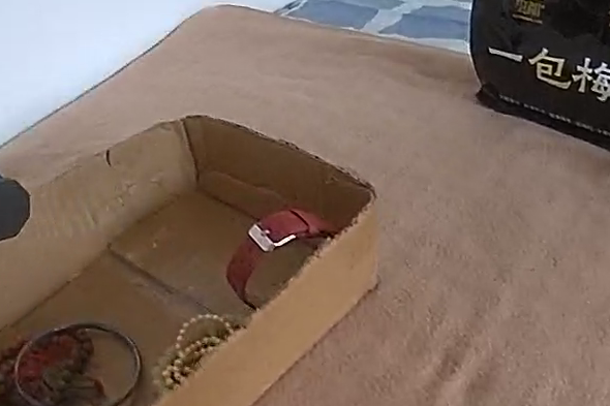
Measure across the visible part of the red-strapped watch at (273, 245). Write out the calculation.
Real span ~ 5.4 cm
Edges: (228, 284), (311, 213)
Apparent span = sqrt((311 - 228)**2 + (284 - 213)**2) = 109 px
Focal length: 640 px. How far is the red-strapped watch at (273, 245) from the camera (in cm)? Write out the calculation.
Distance from the camera = focal length * real span / apparent span = 640 * 5.4 / 109 = 31.7 cm
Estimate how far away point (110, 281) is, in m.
0.377
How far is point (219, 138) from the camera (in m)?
0.399
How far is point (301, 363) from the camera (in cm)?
32.8
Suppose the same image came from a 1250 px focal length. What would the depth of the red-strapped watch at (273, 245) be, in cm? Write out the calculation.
Distance from the camera = focal length * real span / apparent span = 1250 * 5.4 / 109 = 61.9 cm
